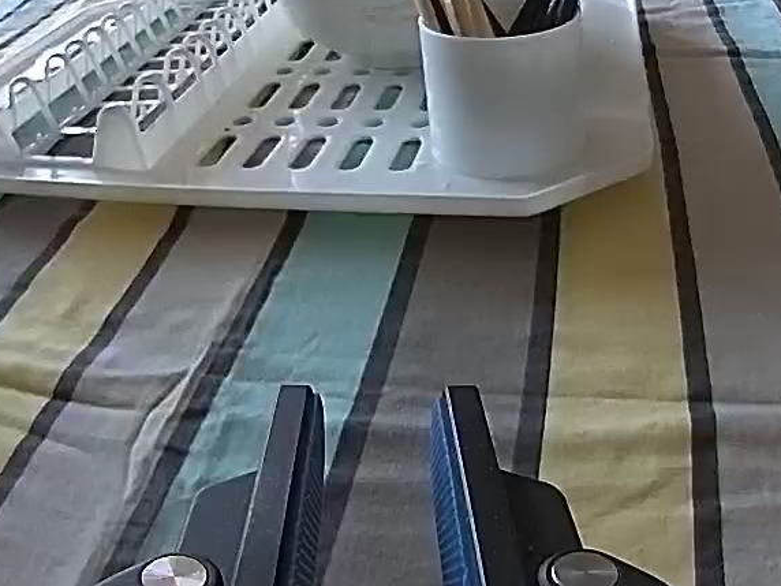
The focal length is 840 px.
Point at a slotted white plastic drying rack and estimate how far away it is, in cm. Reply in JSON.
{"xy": [205, 115], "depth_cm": 43.4}
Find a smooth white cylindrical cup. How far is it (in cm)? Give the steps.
Pixel: (508, 108)
Edge pixels: (428, 106), (583, 93)
Span in pixels = sqrt((583 - 428)^2 + (106 - 93)^2) = 156 px
Physical span: about 6.4 cm
Distance = focal length * physical span / span in pixels = 840 * 6.4 / 156 = 34.5 cm
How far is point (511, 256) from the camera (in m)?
0.315
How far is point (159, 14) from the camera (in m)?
0.549
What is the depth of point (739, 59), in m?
0.452
